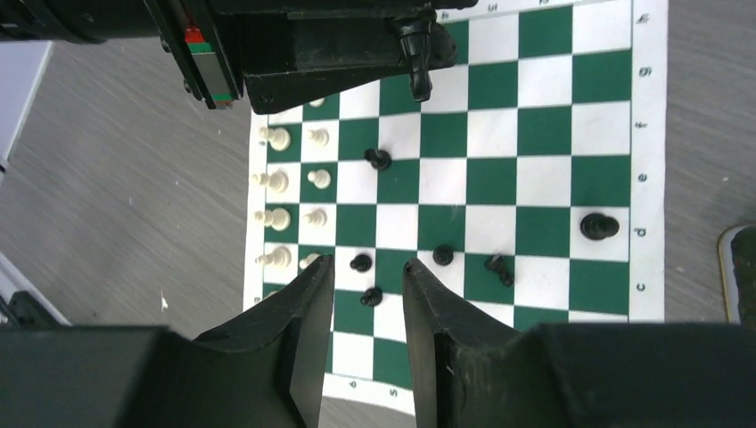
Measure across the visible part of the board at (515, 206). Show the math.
True size ≈ 33.3 cm
Edges: (249, 204), (662, 208)
Apparent size = √((662 − 249)² + (208 − 204)²) = 413 px
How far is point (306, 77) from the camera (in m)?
0.141
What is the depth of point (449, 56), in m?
0.142
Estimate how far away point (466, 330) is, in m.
0.077
